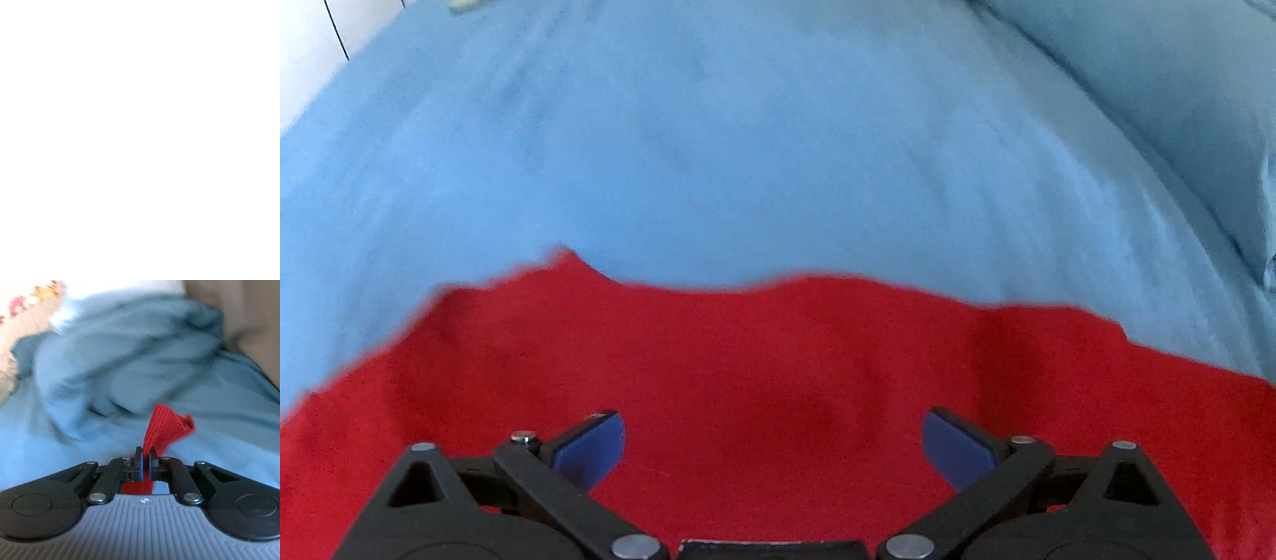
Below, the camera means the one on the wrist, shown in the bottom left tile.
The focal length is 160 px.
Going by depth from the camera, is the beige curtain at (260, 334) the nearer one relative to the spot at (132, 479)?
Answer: No.
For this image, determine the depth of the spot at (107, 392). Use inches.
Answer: 10.8
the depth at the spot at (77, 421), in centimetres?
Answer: 26.8
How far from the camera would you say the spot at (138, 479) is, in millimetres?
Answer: 93
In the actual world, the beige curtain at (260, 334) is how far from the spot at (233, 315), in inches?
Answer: 4.3
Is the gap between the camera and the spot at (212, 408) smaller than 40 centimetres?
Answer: Yes.
